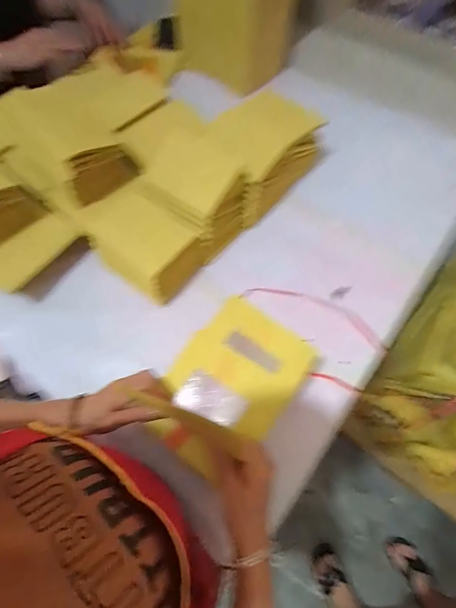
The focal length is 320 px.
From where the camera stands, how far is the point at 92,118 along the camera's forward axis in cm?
80.0

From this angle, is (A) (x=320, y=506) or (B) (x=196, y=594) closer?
(B) (x=196, y=594)

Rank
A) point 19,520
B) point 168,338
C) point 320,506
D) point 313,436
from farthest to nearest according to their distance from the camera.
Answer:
point 320,506
point 168,338
point 313,436
point 19,520

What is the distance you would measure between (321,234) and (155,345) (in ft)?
1.32

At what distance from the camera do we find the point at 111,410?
0.40 m

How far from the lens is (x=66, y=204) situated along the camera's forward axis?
57.4 centimetres

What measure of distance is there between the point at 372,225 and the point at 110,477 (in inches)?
22.60

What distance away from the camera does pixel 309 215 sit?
22.14 inches

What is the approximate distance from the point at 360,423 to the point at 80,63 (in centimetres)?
135.6

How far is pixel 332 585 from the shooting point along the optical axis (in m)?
1.09

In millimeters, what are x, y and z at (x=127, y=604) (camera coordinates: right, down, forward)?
(-59, 176, 189)

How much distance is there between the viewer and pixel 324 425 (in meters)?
0.50

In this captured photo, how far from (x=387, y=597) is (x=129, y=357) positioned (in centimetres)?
125.4

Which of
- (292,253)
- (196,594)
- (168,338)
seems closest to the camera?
(196,594)

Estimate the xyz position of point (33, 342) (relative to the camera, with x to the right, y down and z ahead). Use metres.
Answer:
(-0.374, 0.074, 0.620)

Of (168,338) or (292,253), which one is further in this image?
(168,338)

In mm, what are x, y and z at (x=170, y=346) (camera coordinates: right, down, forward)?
(-124, 92, 700)

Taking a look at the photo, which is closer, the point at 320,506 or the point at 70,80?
the point at 70,80

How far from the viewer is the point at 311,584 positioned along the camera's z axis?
1.12m

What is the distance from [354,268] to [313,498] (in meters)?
1.01

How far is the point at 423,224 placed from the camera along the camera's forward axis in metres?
0.61

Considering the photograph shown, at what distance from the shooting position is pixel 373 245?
63.3 centimetres

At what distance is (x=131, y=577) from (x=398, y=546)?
138.2 centimetres
